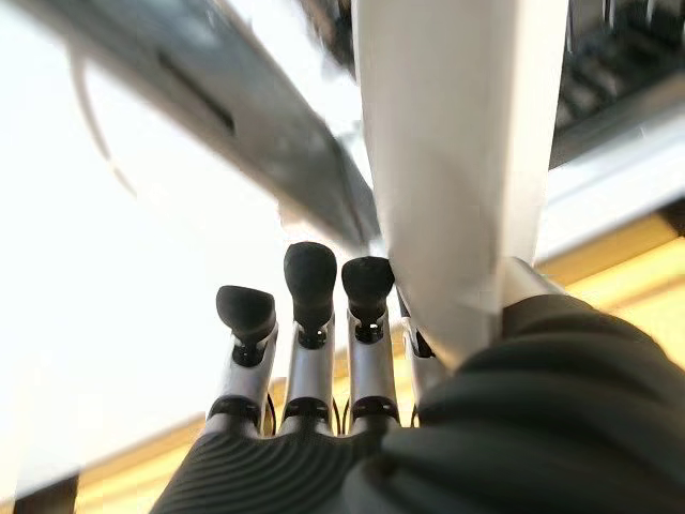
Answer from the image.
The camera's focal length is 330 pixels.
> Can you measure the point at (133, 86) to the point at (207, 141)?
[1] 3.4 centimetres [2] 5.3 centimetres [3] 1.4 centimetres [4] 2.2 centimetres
1
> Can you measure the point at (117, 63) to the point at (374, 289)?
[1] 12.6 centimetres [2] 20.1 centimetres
1
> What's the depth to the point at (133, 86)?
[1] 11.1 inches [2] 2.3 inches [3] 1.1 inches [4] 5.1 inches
4
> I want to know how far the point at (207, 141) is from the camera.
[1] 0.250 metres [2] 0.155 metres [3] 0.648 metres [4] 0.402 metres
2
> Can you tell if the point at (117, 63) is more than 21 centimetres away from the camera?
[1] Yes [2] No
2
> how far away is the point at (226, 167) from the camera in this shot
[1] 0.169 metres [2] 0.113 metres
1
